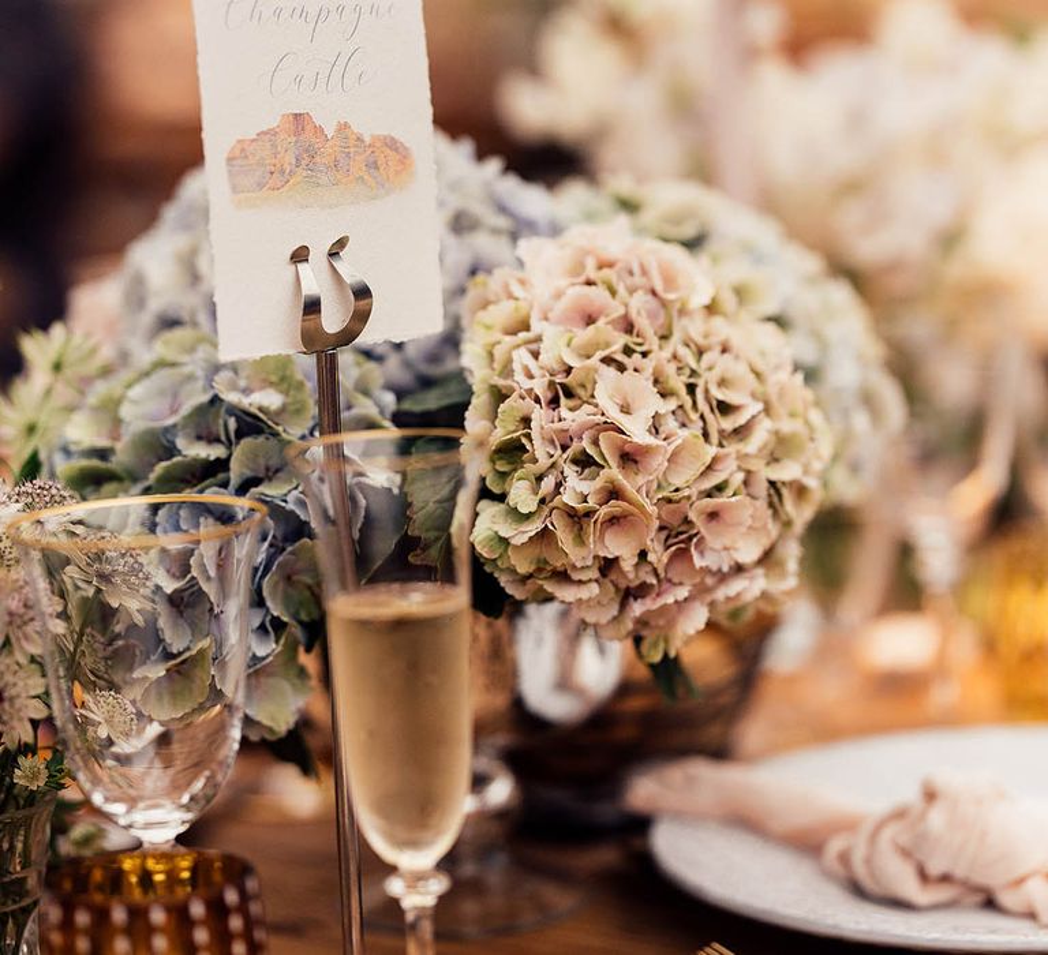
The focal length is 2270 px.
[request] Tell me how long the sparkling wine in flute at (404, 714) is, end to end.
a: 181 mm b: 88 mm c: 43 mm d: 21 mm
[reply] b
[request] How distant is the sparkling wine in flute at (404, 714) from the gold-rimmed wine glass at (146, 647)?
a: 54 mm b: 93 mm c: 31 mm d: 18 mm
[reply] b
[request] What would you say the width of the sparkling wine in flute at (404, 714) is?
a: 19 mm b: 40 mm
[reply] b
[request] What is the distance between the camera and the sparkling wine in flute at (404, 714)?
a: 698 mm b: 451 mm c: 188 mm d: 291 mm
[reply] a
